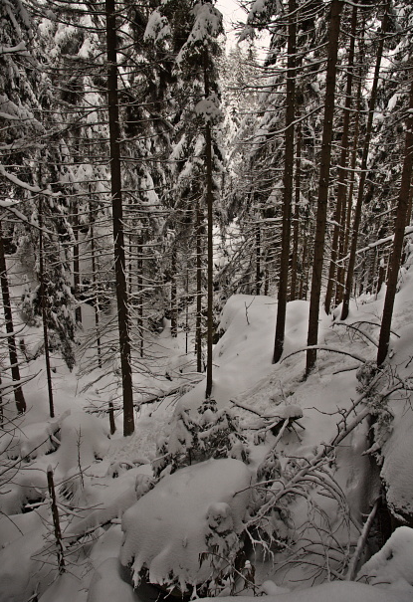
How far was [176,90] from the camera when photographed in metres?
9.65

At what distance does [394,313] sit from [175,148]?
10309 mm

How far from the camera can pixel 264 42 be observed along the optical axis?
33.0ft

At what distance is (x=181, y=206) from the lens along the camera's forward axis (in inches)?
517

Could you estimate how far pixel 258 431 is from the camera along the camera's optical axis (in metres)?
7.62

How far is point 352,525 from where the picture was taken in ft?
16.5

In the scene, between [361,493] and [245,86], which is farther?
[245,86]

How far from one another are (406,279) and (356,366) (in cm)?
447

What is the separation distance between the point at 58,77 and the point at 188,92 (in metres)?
3.79

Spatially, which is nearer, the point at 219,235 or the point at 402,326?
the point at 402,326

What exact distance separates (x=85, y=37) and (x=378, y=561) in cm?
1879

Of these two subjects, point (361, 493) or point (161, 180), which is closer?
point (361, 493)

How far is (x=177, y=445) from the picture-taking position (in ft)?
19.9

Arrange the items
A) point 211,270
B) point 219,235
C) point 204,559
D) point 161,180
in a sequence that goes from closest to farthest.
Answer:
1. point 204,559
2. point 211,270
3. point 219,235
4. point 161,180

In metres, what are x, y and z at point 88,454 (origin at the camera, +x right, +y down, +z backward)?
(-4.30, 5.56, -11.38)

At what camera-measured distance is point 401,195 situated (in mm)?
5962

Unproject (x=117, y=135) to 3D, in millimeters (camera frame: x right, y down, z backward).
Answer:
(-2638, -4916, -9272)

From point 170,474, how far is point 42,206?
1041cm

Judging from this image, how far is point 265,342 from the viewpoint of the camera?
1359 centimetres

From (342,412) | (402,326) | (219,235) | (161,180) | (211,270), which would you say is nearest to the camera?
(342,412)

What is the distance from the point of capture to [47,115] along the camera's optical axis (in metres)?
11.1

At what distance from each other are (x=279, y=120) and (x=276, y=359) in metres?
9.45

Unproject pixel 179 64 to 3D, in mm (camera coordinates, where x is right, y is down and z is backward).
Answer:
(-789, -6930, -9112)
